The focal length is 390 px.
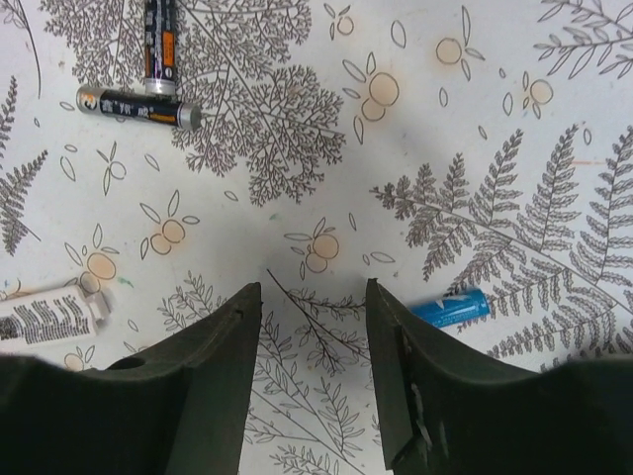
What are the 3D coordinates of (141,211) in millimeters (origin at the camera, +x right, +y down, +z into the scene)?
(-69, -12, 153)

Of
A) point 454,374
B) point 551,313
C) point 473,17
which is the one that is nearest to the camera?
point 454,374

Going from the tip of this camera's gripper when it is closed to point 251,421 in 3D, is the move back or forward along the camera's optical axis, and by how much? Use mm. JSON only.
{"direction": "forward", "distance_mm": 24}

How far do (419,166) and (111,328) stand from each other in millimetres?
145

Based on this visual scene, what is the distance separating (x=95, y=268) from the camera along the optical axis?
16.2 cm

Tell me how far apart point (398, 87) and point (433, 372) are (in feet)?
0.33

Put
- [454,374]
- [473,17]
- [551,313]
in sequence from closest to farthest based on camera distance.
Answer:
[454,374]
[473,17]
[551,313]

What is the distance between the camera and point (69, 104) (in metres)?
0.15

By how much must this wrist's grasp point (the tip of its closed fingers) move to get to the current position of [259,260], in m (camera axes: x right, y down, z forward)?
(-0.021, -0.012, 0.004)

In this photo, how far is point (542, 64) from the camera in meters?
0.13

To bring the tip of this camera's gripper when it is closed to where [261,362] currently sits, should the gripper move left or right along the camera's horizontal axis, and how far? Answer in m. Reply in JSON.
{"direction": "left", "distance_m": 0.022}

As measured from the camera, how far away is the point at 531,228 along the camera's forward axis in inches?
5.51

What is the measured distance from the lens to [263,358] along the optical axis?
164mm

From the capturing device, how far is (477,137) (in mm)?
134

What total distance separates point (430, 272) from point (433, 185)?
0.03 metres

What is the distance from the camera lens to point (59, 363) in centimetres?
17.6

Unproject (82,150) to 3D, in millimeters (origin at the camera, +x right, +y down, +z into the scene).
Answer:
(-91, -35, 149)

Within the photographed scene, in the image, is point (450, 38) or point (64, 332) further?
point (64, 332)

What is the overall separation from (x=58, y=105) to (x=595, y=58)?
19.0 centimetres

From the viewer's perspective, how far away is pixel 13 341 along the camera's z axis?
0.17 m

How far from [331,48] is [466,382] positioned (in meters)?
0.12

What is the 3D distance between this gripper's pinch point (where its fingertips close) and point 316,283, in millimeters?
5

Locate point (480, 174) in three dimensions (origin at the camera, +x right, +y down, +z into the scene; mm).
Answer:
(58, -24, 137)

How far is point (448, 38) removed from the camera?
0.13 metres

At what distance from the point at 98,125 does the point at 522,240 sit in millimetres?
165

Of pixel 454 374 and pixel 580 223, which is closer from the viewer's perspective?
pixel 454 374

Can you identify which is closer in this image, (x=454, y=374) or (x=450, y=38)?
(x=454, y=374)
